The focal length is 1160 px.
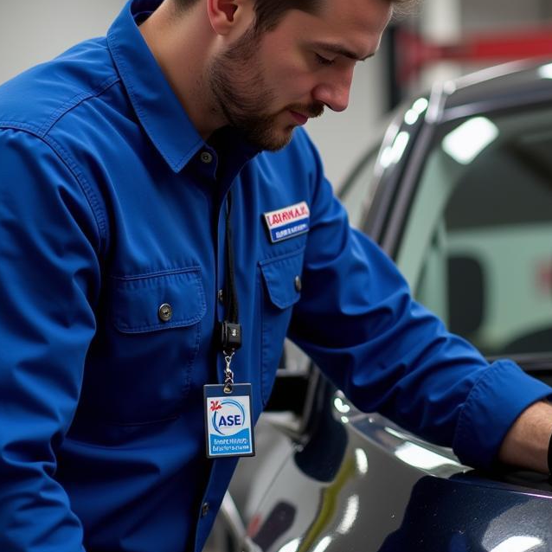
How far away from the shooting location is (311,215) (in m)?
1.60

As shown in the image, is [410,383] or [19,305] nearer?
[19,305]

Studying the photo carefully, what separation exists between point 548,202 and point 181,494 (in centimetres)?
237

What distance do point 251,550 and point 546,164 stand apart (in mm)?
1784

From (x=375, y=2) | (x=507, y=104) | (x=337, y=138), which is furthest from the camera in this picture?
(x=337, y=138)

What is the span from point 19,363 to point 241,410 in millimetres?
329

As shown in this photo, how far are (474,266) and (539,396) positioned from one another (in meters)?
1.29

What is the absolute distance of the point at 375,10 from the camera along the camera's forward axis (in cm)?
132

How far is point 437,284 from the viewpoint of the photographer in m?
1.94

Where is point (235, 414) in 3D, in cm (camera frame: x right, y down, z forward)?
(-5, 16, 132)

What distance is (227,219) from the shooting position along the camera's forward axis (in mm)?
1392

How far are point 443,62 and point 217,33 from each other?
5901 millimetres

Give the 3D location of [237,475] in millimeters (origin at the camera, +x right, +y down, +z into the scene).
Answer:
(-59, 308, 1804)

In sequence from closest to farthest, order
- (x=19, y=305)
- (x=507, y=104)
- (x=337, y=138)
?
(x=19, y=305), (x=507, y=104), (x=337, y=138)

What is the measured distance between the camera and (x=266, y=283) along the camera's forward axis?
4.74 ft

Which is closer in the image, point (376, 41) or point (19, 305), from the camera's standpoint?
point (19, 305)

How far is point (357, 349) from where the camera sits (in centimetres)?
154

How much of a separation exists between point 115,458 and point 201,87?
42 centimetres

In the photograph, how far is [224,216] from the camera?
1.38 m

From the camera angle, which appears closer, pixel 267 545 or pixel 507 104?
pixel 267 545

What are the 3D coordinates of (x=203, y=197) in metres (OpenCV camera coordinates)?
(-0.08, -0.09, 1.34)

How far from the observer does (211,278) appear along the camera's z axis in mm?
1322

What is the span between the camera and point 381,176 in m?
1.93
